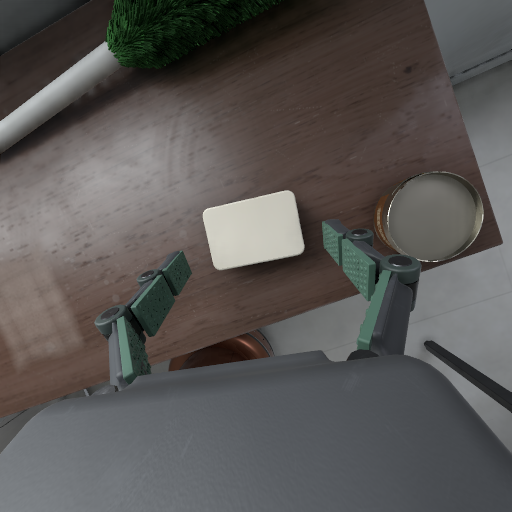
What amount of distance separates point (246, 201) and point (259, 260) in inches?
2.36

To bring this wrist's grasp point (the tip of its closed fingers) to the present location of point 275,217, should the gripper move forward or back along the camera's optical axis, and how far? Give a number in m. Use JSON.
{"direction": "forward", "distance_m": 0.030}

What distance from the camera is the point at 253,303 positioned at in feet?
0.80

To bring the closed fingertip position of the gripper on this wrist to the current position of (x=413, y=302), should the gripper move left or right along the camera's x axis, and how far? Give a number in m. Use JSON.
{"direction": "right", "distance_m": 0.078}

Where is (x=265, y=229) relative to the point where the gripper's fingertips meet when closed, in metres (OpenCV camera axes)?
(0.012, -0.024, 0.032)

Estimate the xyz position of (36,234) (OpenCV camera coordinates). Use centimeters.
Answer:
(-28.1, -2.7, 26.0)

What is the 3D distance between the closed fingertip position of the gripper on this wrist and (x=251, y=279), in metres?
0.08

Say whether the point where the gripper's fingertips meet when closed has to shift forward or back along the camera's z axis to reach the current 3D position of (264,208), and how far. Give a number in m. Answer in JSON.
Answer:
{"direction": "forward", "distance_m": 0.030}

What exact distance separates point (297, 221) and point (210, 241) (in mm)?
90

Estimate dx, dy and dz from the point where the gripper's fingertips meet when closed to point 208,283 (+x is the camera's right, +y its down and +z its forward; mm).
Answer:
(-55, 36, 76)

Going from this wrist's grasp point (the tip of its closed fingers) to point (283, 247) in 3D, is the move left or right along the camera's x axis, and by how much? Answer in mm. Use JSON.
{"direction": "right", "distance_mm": 30}

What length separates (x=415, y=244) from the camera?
197 millimetres

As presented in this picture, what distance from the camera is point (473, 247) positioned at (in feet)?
0.71

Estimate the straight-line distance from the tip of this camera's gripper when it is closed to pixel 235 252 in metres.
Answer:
0.04

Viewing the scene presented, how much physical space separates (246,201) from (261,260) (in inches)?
2.38

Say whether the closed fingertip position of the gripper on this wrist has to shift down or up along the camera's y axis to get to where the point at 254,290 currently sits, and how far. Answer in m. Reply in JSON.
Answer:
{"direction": "down", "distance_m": 0.044}

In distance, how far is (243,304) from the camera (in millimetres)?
245

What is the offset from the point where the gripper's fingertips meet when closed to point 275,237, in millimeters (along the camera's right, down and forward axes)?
(22, -16, 32)

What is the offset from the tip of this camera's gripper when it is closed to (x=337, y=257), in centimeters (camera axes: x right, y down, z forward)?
(6.1, 0.4, -2.5)

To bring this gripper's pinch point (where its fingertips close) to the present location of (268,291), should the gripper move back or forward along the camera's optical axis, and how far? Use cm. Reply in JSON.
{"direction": "forward", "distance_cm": 7.0}
